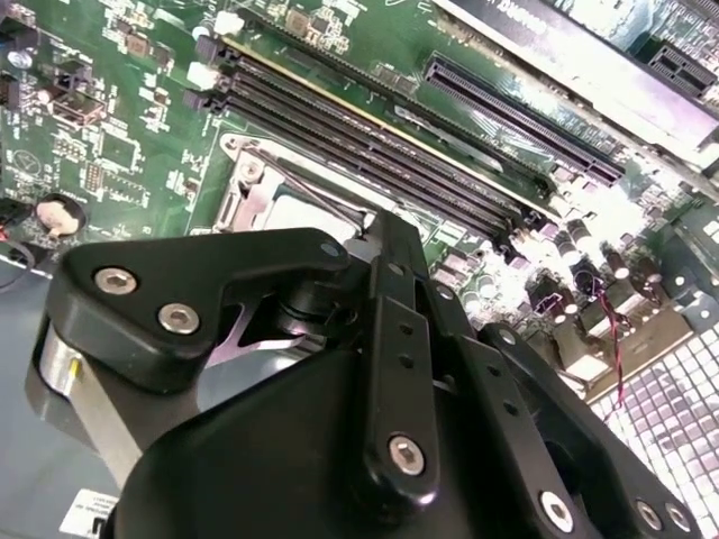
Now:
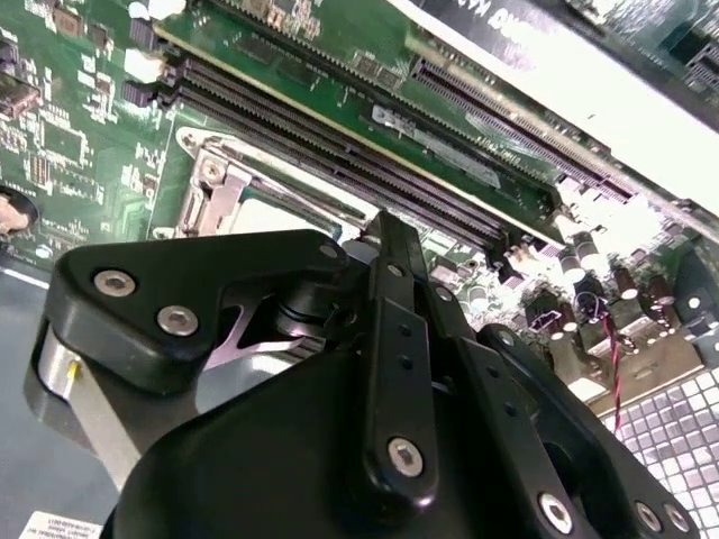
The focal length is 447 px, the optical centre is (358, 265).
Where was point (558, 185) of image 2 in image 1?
[552, 175]
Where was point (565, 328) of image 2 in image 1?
[567, 310]
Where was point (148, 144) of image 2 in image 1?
[194, 150]
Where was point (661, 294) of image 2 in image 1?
[649, 273]
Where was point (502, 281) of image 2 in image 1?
[508, 262]
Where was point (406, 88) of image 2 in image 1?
[420, 92]
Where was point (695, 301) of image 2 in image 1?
[681, 279]
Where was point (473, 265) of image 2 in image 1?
[480, 255]
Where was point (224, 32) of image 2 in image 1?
[271, 46]
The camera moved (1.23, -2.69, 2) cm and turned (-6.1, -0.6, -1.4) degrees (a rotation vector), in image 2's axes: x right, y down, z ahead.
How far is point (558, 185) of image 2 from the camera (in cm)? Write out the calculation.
Same point in image 1: (552, 175)
Lens distortion: small
With the camera's turn undone = (552, 175) rotated by (6.1, 0.6, 1.4) degrees = (566, 129)
Shift in y = 129 - 185 = -56 px
Pixels from centre = 129 - 265 = -136 px
Depth = (focal length * move down - pixels from centre * move ahead) / shift = (447 * (-2.69) - (-136) * 2) / (-56) = (-1202.43 - (-272)) / (-56) = -930.43 / (-56) = 16.6 cm
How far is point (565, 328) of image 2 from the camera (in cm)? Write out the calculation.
Same point in image 1: (567, 310)
Lens distortion: small
With the camera's turn undone = (567, 310) rotated by (6.1, 0.6, 1.4) degrees = (571, 268)
Shift in y = 268 - 328 = -60 px
Pixels from centre = 268 - 265 = 3 px
Depth = (focal length * move down - pixels from centre * move ahead) / shift = (447 * (-2.69) - 3 * 2) / (-60) = (-1202.43 - 6) / (-60) = -1208.43 / (-60) = 20.1 cm
